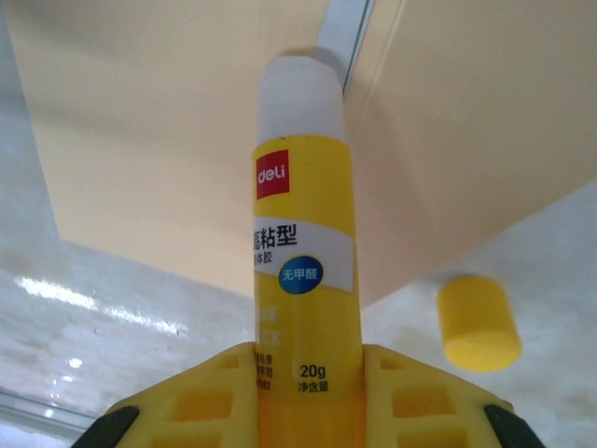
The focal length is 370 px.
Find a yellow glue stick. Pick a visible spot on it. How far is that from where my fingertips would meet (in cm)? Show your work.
Where the fingertips would meet: pixel (301, 366), depth ≈ 9.3 cm
Yellow glue stick: pixel (310, 344), depth ≈ 7.2 cm
Forward = object depth − fingertip depth = 7.2 − 9.3 = -2.1 cm
Right of the fingertips ≈ 0.2 cm
Down from the fingertips ≈ -1.2 cm
Distance = √(forward² + right² + down²) = √((-2.1)² + 0.2² + (-1.2)²) = 2.4 cm
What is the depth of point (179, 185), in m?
0.133
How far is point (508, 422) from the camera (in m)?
0.057
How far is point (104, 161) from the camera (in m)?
0.133
